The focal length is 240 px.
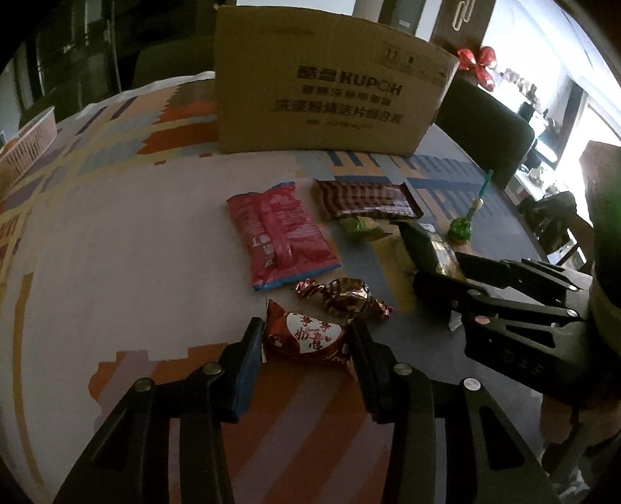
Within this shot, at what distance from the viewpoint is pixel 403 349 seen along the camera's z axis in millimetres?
134

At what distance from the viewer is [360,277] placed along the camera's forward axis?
0.527 ft

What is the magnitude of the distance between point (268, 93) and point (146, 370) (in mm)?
224

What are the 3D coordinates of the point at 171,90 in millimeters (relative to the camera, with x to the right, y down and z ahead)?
(-282, -337, 351)

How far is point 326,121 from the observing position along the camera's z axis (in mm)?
212

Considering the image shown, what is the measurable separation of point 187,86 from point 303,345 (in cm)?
53.5

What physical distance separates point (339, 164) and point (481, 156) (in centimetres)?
61.6

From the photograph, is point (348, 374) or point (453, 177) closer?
point (348, 374)

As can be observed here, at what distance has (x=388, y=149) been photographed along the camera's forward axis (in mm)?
258

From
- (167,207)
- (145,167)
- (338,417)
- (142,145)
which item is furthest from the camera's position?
(142,145)

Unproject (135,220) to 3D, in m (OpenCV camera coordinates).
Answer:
(-0.143, -0.028, 0.159)

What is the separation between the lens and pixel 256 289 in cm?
14.0

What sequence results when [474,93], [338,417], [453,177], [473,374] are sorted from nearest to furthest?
[338,417], [473,374], [453,177], [474,93]

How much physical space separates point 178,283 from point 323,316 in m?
0.095

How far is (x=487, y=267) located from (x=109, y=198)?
0.332m

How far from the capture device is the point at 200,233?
0.528 ft

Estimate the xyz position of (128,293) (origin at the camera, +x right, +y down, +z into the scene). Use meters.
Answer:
(-0.121, 0.026, 0.125)

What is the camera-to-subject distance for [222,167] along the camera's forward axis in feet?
0.678

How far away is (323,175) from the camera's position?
219mm

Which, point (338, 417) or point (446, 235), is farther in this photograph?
point (446, 235)

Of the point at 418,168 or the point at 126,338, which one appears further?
the point at 418,168

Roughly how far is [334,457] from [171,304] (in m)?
0.130

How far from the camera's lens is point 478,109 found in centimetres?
51.9
